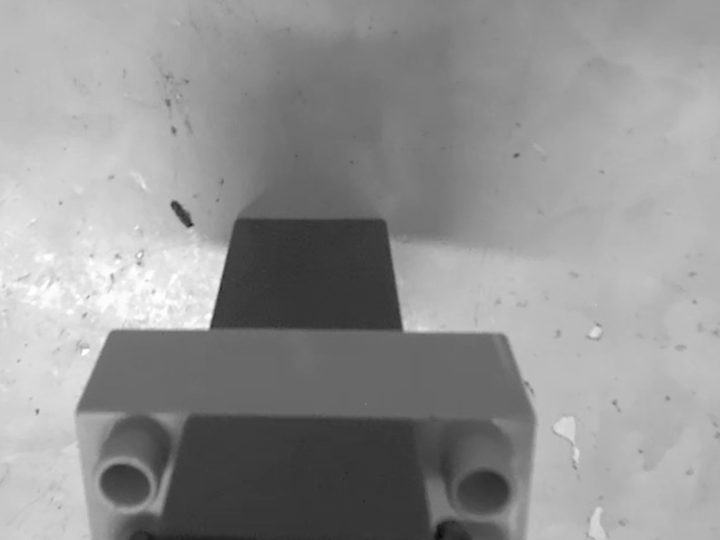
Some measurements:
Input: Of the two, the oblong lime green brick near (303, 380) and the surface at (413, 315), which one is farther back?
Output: The surface at (413, 315)
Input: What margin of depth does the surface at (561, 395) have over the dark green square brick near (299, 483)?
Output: 90 millimetres
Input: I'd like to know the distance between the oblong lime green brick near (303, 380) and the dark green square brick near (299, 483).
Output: 15 millimetres
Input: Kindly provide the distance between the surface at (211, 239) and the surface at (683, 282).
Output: 100 millimetres
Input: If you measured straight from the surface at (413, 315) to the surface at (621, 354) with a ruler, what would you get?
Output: 46 millimetres
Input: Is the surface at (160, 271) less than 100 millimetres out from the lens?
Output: No
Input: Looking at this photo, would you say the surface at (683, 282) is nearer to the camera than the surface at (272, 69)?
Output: No
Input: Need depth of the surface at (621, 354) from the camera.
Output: 175 millimetres
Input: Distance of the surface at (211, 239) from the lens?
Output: 159 millimetres
